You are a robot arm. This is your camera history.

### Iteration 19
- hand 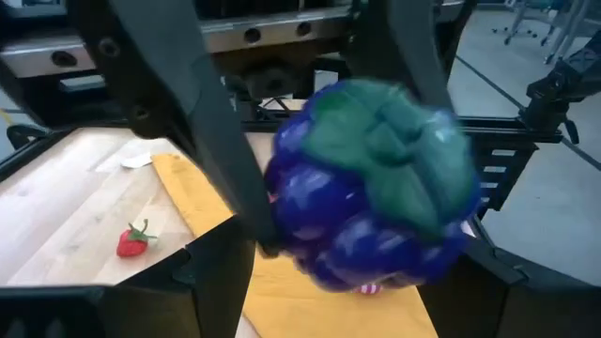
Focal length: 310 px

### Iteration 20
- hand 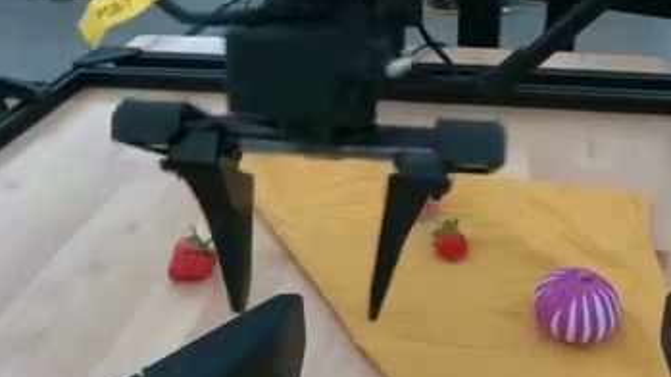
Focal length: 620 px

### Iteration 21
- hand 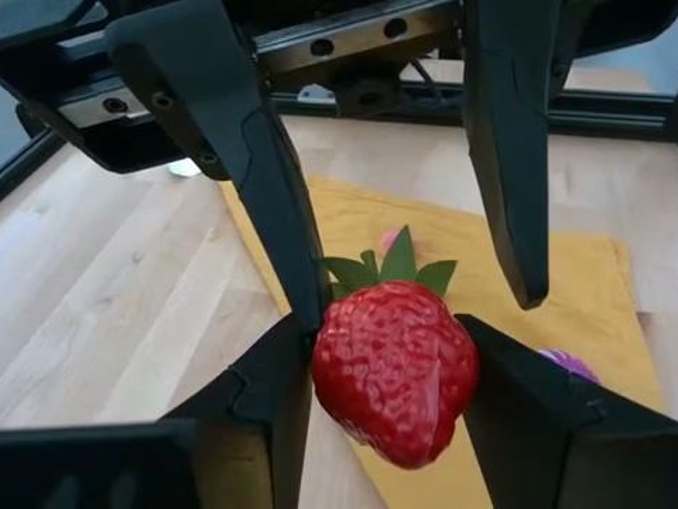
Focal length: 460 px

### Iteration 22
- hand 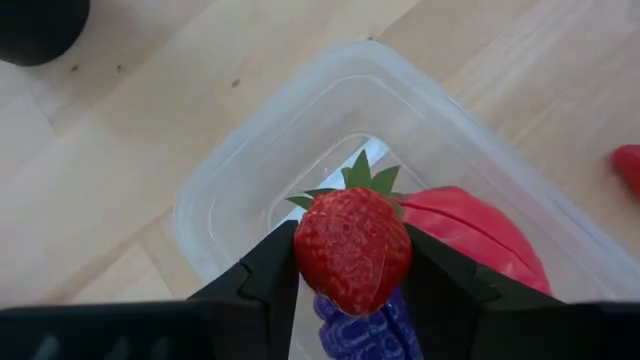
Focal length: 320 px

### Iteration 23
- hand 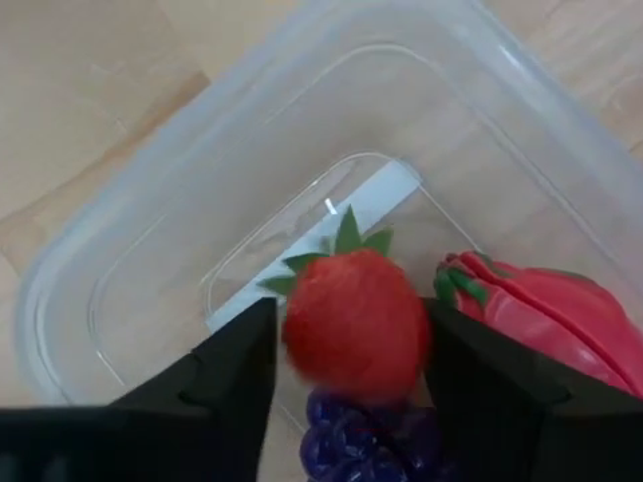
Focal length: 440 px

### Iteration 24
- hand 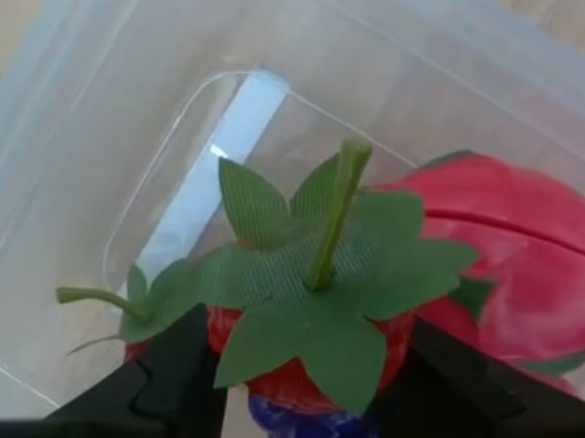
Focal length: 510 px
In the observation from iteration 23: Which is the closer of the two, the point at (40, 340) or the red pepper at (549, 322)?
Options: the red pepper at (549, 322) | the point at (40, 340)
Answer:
the red pepper at (549, 322)
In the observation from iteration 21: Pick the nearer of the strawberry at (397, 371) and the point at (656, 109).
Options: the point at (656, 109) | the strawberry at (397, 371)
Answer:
the strawberry at (397, 371)
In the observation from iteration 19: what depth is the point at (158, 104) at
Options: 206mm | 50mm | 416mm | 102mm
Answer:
102mm
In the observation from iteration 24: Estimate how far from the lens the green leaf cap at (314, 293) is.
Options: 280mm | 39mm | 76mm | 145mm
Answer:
76mm
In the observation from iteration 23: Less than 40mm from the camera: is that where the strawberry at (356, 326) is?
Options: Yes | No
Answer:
No
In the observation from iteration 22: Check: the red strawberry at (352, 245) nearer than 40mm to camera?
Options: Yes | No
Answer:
No
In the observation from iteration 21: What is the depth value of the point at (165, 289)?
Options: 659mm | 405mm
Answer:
405mm
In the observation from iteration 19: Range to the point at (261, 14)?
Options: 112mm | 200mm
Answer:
112mm
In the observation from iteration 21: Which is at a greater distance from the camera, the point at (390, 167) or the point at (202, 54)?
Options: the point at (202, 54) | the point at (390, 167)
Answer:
the point at (390, 167)
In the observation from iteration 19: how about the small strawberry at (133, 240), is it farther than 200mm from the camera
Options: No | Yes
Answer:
Yes
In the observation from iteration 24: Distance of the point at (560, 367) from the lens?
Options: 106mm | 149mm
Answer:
106mm
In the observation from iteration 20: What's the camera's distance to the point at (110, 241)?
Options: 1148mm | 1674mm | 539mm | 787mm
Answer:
539mm
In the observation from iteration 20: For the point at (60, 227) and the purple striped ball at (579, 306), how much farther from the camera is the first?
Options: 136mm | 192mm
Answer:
192mm
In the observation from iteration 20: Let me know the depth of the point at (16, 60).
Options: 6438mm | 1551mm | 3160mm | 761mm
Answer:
3160mm
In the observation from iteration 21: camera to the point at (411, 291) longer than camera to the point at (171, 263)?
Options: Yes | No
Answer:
No
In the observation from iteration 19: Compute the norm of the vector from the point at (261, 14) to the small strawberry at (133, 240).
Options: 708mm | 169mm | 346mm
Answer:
346mm
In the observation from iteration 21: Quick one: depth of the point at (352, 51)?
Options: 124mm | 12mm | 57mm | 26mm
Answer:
124mm
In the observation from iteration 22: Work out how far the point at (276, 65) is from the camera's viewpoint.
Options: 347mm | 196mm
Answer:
196mm
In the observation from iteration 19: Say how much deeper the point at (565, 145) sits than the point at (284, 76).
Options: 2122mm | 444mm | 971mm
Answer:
2122mm
